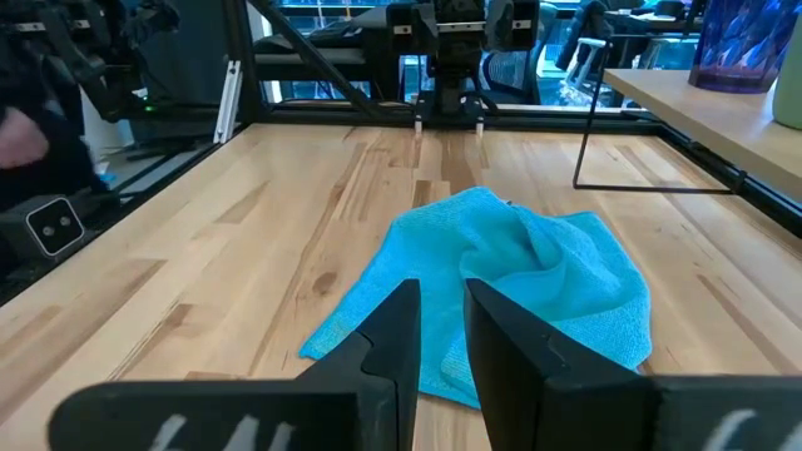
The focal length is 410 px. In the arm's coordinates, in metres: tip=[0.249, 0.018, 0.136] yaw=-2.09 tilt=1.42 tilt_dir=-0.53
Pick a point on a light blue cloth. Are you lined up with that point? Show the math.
Light blue cloth: pixel (553, 261)
Going straight down, the gripper lands: below the picture
Offset right in the picture ≈ 0.102 m
Offset up in the picture ≈ 0.171 m
Picture right, in the arm's axes = (cos(yaw), sin(yaw)) = (cos(-2.09), sin(-2.09)) = (-0.496, -0.868)
Picture up, in the arm's axes = (-sin(yaw), cos(yaw)) = (0.868, -0.496)
Move = offset right × picture right + offset up × picture up = 0.102 × (-0.496, -0.868) + 0.171 × (0.868, -0.496) = (0.098, -0.173) m
Goal = tip + move = (0.249, 0.018) + (0.098, -0.173) = (0.347, -0.155) m
Distance to move = √(0.098² + (-0.173)²) = 0.199 m
Lined up (within 0.02 m)? 0.199 ≥ 0.02, so no
